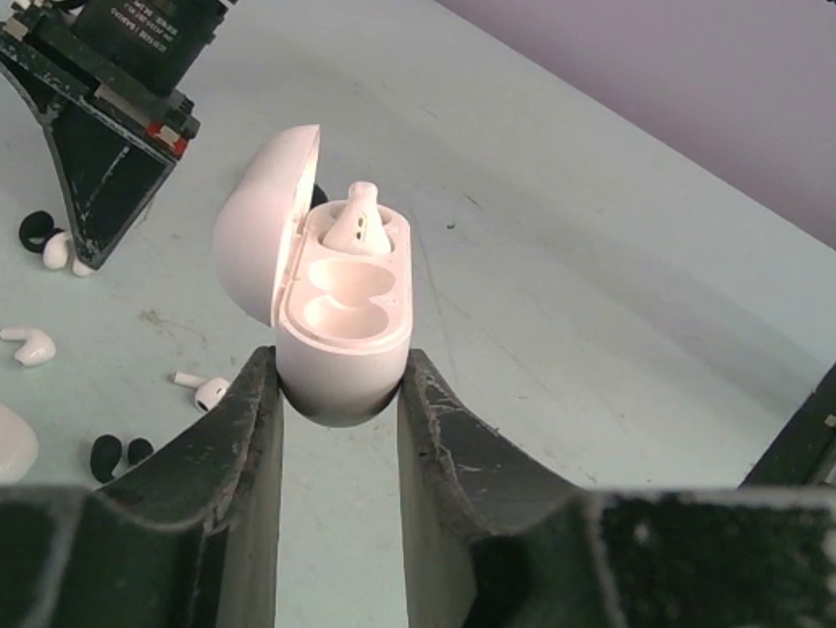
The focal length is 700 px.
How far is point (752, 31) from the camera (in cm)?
69.8
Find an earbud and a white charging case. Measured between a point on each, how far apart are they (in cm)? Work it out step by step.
Earbud: at (357, 238), depth ~ 13.6 cm
White charging case: at (328, 296), depth ~ 12.6 cm
Offset across the image ~ 1.2 cm
Depth offset = 13.6 - 12.6 = 1.0 cm
Straight-line distance = sqrt(offset across the image**2 + depth offset**2) = sqrt(1.2**2 + 1.0**2) = 1.6 cm
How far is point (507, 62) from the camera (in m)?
0.810
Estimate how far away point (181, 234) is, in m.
0.435
